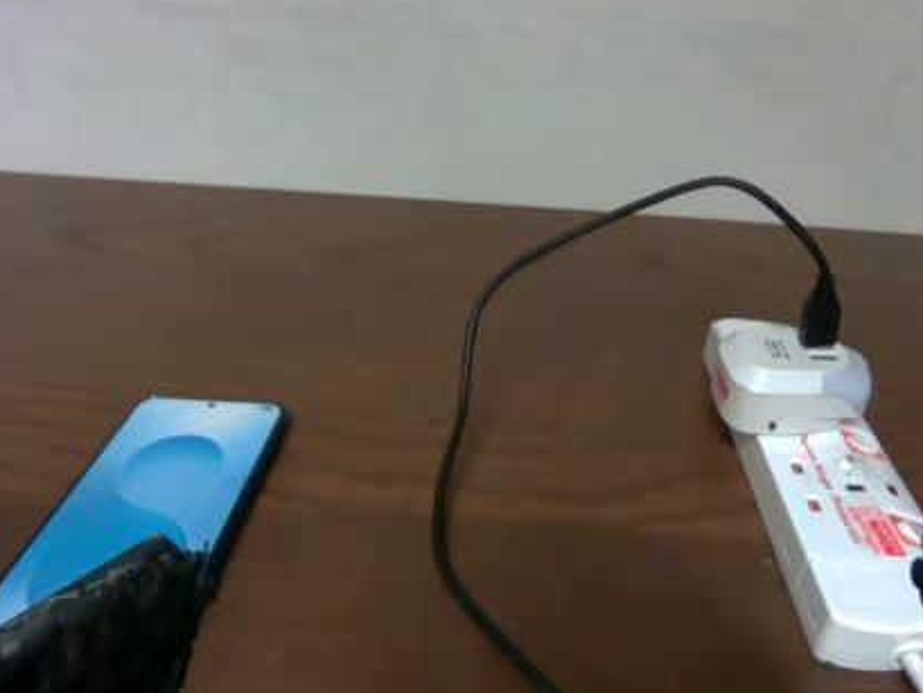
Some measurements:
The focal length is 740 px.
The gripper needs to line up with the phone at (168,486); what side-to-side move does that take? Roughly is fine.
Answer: Left 156 millimeters
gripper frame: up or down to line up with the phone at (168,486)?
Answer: Down
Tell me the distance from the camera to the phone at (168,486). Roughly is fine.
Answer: 312 millimeters
